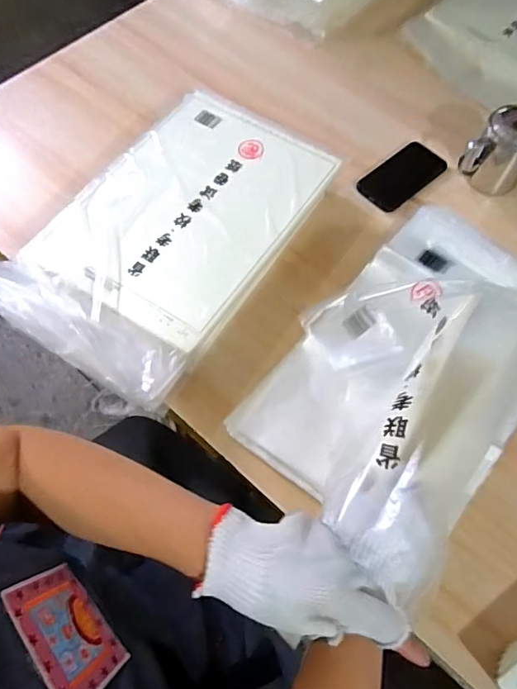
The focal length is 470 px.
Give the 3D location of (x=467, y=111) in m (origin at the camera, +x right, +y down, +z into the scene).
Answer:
(0.352, -0.380, 0.877)

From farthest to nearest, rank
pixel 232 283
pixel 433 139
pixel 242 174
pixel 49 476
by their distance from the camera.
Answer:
pixel 433 139 → pixel 242 174 → pixel 232 283 → pixel 49 476

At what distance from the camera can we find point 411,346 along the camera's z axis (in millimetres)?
557

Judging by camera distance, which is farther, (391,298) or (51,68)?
(51,68)

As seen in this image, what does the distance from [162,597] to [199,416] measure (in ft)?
0.73

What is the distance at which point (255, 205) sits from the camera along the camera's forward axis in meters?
0.68

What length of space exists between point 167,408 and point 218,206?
0.949 ft

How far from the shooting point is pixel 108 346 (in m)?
0.57

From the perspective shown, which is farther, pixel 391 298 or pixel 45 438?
pixel 391 298

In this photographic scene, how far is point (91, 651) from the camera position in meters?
0.27

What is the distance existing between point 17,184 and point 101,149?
5.74 inches

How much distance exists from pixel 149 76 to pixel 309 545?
0.92 meters

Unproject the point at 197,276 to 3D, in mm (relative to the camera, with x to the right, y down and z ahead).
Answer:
(-79, -80, 626)

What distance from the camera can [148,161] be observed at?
0.72 metres

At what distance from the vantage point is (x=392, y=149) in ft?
2.77

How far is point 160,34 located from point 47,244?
1.935 ft

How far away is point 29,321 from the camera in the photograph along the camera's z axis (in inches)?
22.93

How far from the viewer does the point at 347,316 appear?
0.60m

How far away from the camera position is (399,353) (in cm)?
56.1

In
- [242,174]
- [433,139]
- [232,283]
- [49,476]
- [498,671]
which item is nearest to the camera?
[49,476]

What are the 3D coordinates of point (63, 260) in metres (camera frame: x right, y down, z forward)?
(-0.255, -0.101, 0.630)

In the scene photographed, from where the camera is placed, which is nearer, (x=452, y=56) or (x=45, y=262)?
(x=45, y=262)

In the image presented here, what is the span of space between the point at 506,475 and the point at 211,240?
48.6 cm
